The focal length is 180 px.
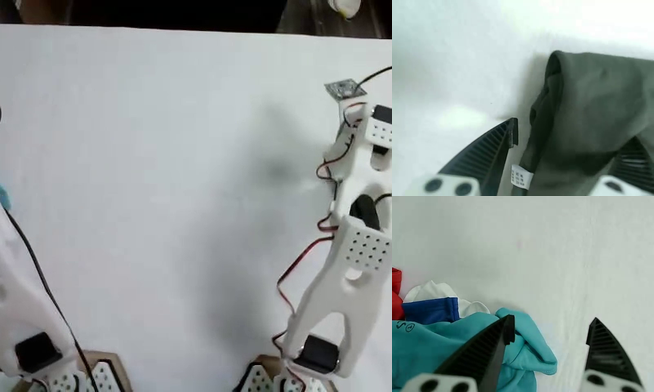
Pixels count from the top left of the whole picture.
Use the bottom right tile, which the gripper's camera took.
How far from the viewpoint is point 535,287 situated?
0.289 metres

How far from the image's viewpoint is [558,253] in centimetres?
29.0

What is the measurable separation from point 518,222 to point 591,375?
28.4cm

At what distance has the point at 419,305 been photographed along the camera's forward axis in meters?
0.267

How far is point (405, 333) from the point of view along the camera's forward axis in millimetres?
214

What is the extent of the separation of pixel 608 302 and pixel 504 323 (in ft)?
0.649

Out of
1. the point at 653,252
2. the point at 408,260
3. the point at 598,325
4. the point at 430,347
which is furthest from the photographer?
the point at 408,260

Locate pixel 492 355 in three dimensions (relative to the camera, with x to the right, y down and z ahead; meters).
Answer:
(-0.016, 0.032, 0.095)

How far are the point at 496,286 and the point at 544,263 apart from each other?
8.6 centimetres

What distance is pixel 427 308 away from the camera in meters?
0.264

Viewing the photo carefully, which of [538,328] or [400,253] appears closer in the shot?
[538,328]

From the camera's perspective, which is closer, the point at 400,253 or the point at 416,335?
the point at 416,335

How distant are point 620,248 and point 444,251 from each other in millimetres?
290

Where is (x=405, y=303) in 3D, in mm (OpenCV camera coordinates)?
(-175, 15, 276)

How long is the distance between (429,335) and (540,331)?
0.489 ft

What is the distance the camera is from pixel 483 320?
0.214 m

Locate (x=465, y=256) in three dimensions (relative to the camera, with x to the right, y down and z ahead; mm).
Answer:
(-100, -63, 321)

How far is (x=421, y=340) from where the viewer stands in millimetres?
207

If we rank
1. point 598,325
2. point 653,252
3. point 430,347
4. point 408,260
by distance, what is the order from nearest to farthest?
point 598,325, point 430,347, point 653,252, point 408,260

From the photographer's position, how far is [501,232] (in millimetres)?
315

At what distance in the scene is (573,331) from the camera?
269mm

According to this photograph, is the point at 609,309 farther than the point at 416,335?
Yes

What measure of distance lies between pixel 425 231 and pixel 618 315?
0.358 meters
